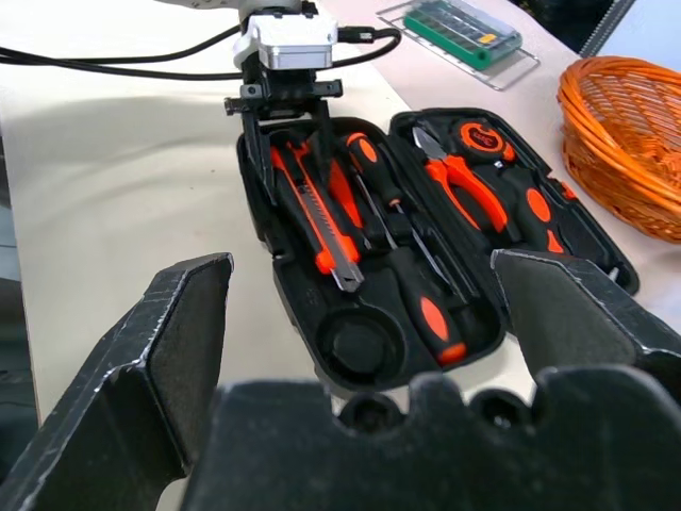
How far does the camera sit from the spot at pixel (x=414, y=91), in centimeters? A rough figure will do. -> About 48 cm.
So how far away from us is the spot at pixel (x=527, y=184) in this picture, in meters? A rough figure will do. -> Estimated at 0.37 m.
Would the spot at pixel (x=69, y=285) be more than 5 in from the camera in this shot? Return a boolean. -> True
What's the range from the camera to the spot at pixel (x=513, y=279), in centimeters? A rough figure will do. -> Close to 9 cm.
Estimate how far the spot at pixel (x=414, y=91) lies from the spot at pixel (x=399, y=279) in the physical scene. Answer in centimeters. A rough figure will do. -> That's roughly 28 cm.
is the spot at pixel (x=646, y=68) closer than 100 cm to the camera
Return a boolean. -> True
